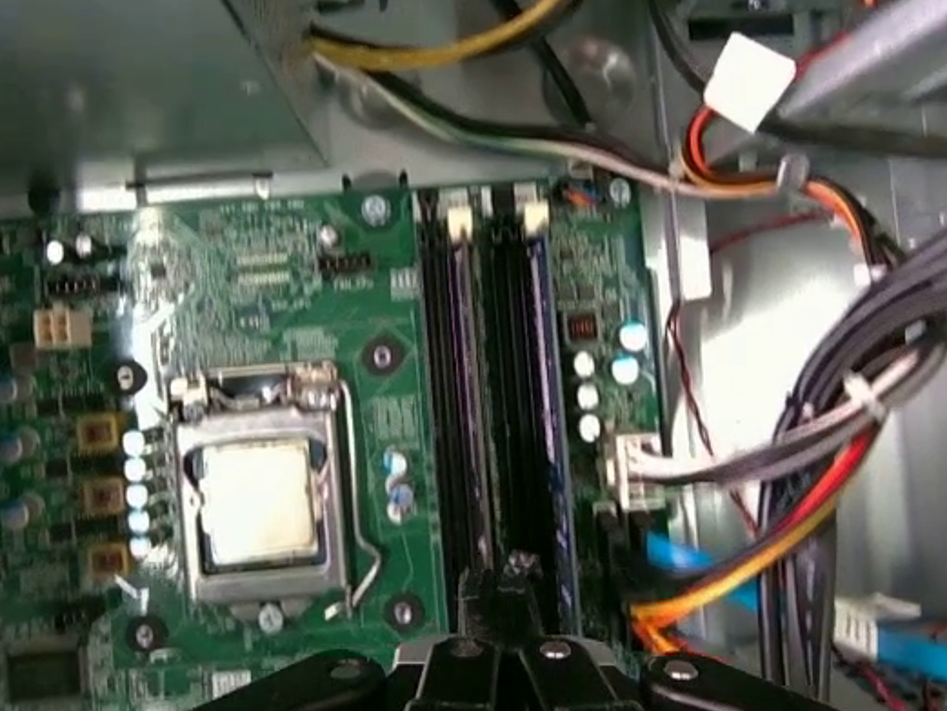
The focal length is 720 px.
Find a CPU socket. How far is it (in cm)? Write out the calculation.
Location: (259, 442)
Edge pixels: (257, 366), (273, 600)
Size in pixels = sqrt((273 - 257)**2 + (600 - 366)**2) = 235 px
Actual size ~ 6.7 cm
Distance = focal length * actual size / size in pixels = 720 * 6.7 / 235 = 20.5 cm
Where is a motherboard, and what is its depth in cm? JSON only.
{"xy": [202, 444], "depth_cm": 20.6}
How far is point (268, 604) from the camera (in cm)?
20.7
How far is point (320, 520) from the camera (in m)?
0.206
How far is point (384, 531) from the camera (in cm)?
21.1
